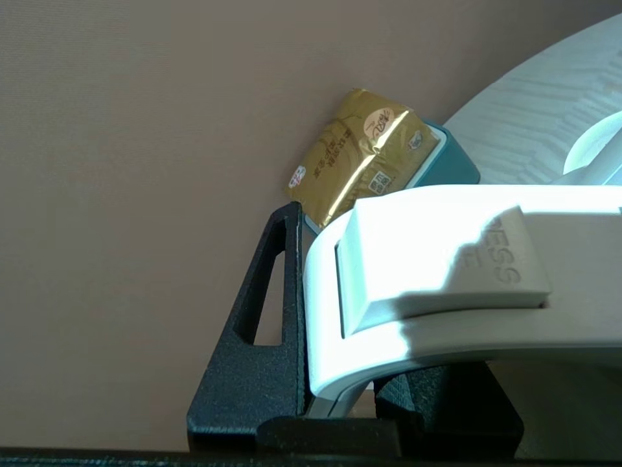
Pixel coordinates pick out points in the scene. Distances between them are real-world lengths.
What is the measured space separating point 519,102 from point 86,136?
19.00 inches

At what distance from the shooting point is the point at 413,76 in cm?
52.4

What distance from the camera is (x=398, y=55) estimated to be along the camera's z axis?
0.50 m

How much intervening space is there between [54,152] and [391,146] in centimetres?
30.0

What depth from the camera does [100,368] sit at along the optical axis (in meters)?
0.48

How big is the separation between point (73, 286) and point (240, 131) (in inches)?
9.00

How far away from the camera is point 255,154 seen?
455 millimetres

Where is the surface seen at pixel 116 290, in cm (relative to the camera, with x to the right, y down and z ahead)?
(-20.7, 6.1, 44.3)

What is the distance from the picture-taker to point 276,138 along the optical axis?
0.46m

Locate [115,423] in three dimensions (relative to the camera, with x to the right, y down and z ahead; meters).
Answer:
(-0.255, 0.248, 0.535)

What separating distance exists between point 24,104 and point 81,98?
0.04 meters

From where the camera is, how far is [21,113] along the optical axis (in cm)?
32.2

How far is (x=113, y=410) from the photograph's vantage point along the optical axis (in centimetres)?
52.2

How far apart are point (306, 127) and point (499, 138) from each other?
0.779 feet

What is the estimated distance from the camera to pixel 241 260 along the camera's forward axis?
51.7 cm

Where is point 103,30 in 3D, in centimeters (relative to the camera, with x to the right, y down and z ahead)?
(-16.1, -15.8, 32.5)

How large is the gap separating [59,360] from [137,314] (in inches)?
3.59

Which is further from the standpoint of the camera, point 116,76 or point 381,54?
point 381,54

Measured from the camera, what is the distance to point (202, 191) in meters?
0.44

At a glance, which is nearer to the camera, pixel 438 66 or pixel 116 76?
pixel 116 76
